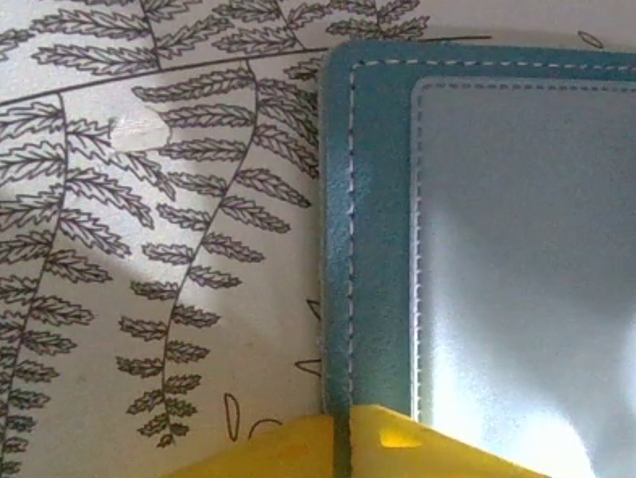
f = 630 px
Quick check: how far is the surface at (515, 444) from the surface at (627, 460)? Approximately 24mm.
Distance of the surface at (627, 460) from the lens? Approximately 111mm.
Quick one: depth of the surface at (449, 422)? Approximately 100mm.
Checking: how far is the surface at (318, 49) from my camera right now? Approximately 91mm.
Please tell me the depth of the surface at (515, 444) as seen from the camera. Approximately 104mm.
